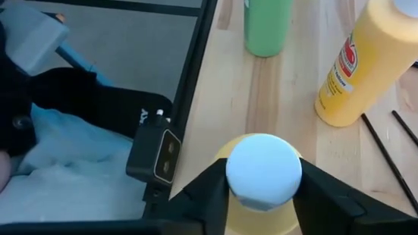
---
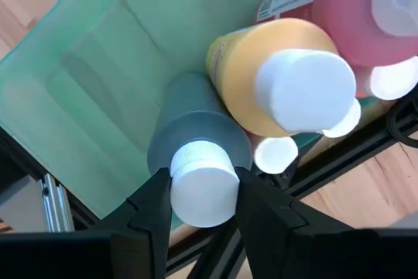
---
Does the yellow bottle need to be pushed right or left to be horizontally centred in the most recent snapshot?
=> left
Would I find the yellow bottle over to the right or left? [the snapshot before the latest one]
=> right
